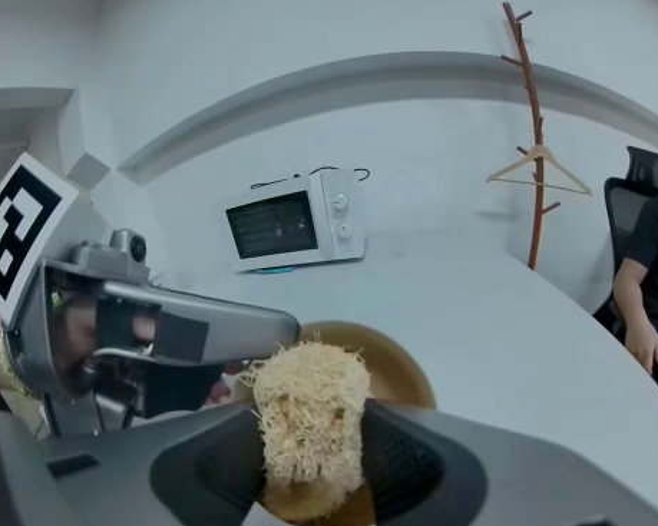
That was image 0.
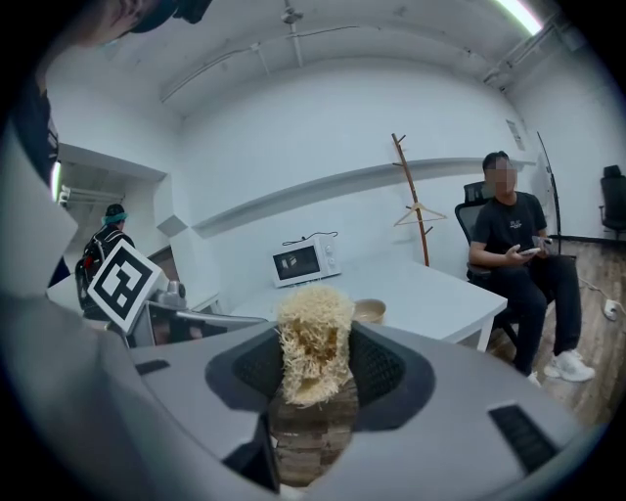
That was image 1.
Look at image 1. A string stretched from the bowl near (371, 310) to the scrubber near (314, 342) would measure 35.5 centimetres.
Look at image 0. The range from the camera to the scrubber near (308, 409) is 7.8 centimetres.
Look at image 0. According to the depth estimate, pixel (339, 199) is 55.0 centimetres from the camera.
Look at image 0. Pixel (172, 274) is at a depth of 133.1 centimetres.
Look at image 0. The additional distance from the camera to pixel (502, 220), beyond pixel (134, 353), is 89.8 centimetres.
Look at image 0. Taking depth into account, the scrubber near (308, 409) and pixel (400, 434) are 3.9 centimetres apart.
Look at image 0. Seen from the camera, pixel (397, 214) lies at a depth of 104.2 centimetres.
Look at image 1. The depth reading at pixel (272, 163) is 121.0 centimetres.
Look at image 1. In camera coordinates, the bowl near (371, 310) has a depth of 39.4 centimetres.
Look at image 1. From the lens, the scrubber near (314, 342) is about 9.4 centimetres away.
